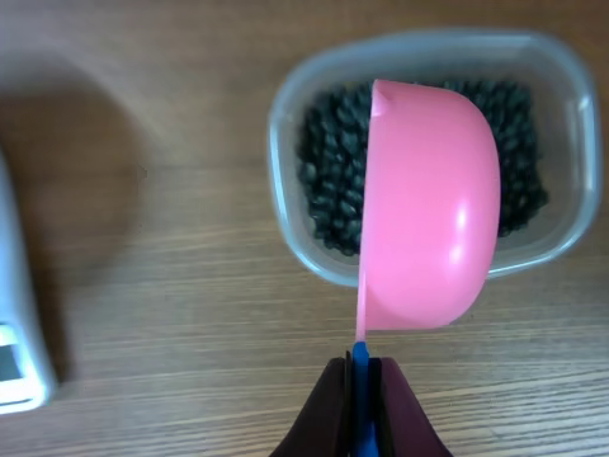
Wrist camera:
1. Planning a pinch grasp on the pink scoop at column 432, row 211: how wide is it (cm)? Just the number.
3.1
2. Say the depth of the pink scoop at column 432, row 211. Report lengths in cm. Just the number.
9.0
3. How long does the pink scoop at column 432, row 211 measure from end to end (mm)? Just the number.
59
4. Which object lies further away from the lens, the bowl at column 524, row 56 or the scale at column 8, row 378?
scale
